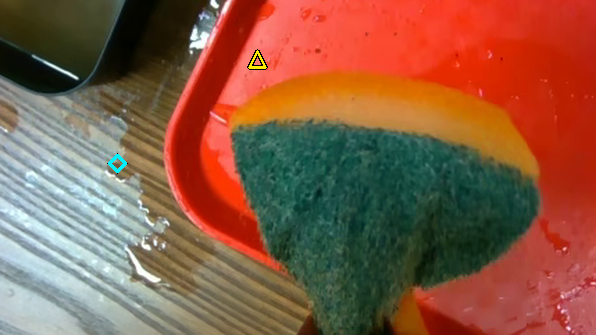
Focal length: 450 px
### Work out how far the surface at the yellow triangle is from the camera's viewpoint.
around 0.242 metres

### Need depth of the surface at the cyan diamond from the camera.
around 0.260 metres

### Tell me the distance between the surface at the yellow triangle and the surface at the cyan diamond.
around 0.097 metres

